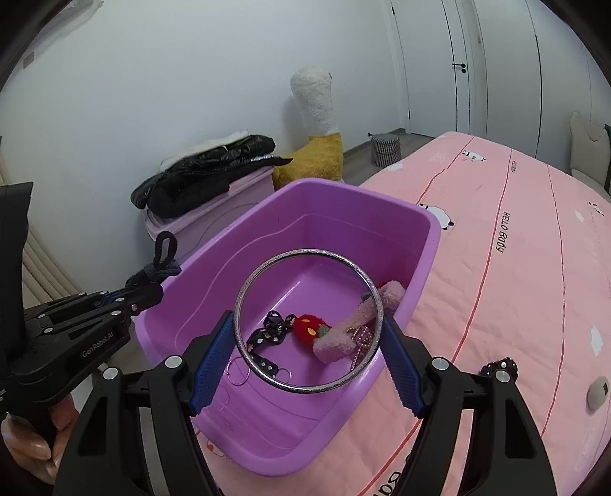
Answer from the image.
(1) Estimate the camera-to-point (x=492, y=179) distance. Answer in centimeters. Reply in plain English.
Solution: Somewhere near 63.4cm.
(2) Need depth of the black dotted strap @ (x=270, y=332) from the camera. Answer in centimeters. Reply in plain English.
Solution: Somewhere near 37.9cm.
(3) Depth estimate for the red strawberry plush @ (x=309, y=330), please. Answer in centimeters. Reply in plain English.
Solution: Roughly 35.5cm from the viewpoint.
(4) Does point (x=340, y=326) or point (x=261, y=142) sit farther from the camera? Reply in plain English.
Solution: Point (x=261, y=142), I'd say.
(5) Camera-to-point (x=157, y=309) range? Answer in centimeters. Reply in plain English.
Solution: Somewhere near 24.3cm.
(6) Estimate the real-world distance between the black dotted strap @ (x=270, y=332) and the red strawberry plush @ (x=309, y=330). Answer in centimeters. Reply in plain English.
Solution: About 7.0cm, straight-line.
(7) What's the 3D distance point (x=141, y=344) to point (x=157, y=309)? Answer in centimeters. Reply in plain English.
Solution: approx 5.5cm
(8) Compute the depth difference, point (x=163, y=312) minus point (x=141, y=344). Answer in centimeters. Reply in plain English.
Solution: It's 5.3cm farther away.
